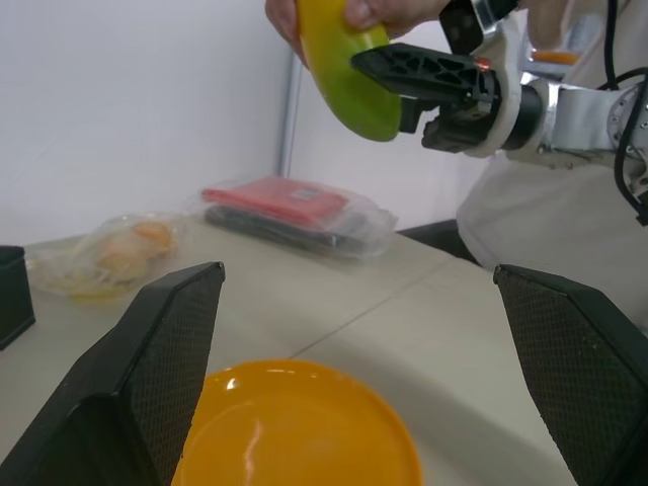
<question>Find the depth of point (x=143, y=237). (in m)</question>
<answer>0.557 m</answer>
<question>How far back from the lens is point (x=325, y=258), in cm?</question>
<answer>67.1 cm</answer>
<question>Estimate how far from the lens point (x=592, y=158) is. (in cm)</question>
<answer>28.7 cm</answer>
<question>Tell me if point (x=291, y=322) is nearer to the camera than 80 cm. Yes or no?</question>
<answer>yes</answer>
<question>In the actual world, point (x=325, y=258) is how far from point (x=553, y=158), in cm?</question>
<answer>42.5 cm</answer>
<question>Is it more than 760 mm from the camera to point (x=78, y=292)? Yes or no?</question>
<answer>no</answer>
